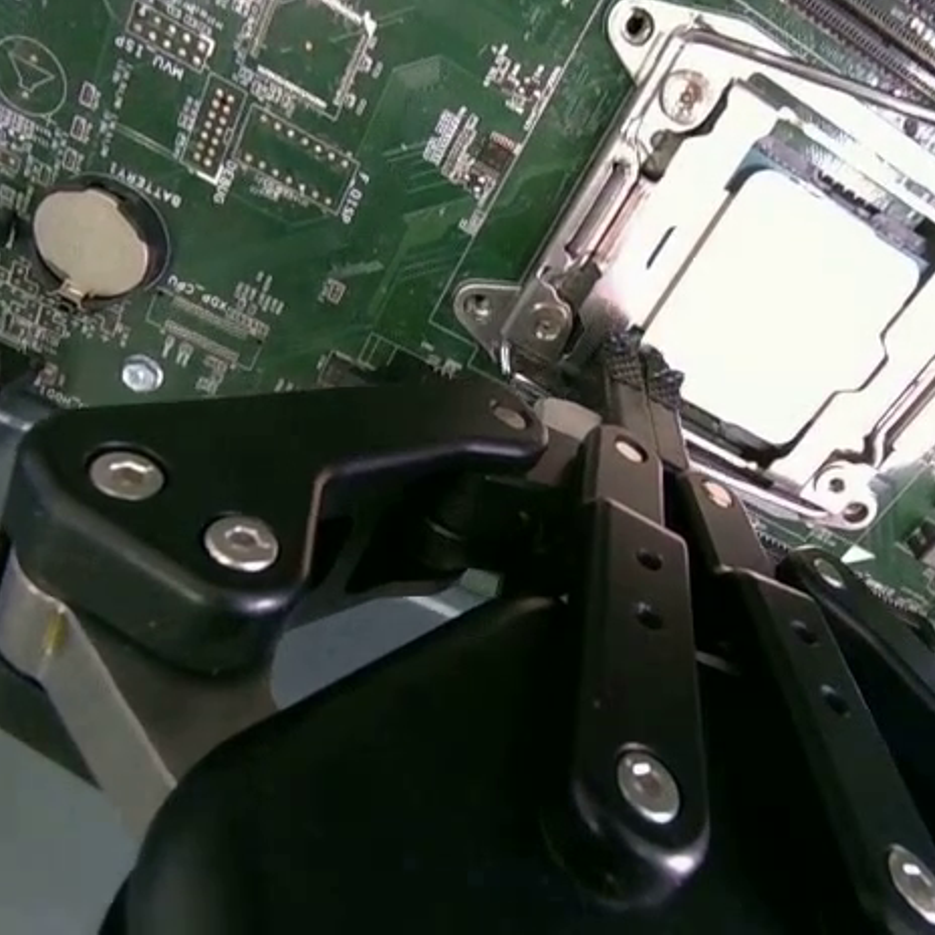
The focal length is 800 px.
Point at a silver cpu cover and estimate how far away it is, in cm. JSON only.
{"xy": [831, 281], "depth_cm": 14.3}
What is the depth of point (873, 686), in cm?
10.2
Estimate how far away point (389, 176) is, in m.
0.142
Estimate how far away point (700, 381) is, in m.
0.153
